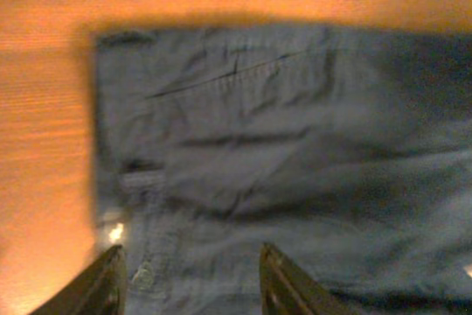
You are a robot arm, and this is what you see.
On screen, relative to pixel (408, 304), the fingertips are higher.
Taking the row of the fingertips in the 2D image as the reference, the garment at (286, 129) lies above it.
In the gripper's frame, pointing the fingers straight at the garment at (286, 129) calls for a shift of 9.6 centimetres to the right and 3.4 centimetres down.
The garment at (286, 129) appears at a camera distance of 30.1 centimetres.
